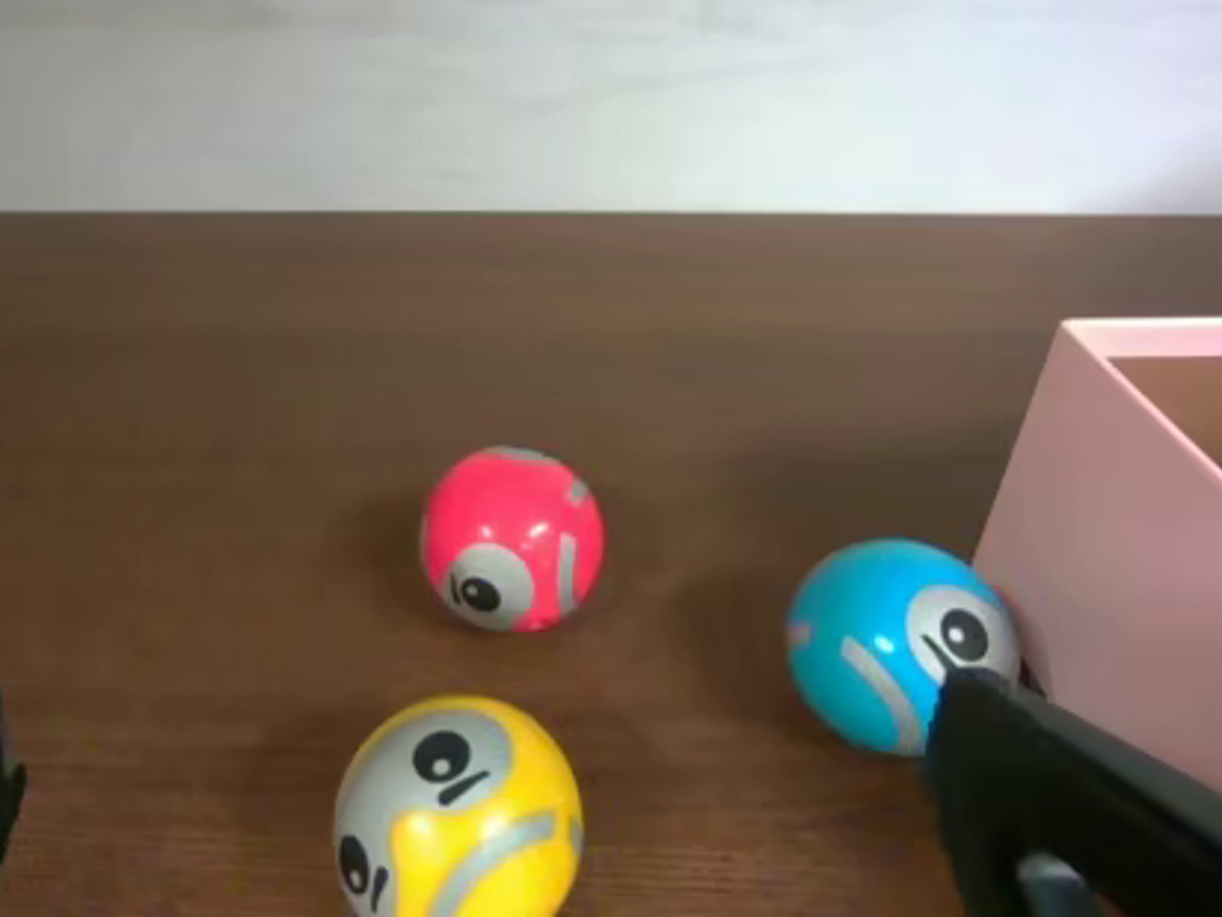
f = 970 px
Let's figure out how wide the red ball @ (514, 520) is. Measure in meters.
About 0.056 m across.
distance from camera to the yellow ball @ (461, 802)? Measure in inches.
Estimated at 8.0 in.
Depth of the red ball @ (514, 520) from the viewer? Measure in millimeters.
It's about 291 mm away.
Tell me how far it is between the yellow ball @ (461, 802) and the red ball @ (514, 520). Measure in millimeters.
Estimated: 101 mm.
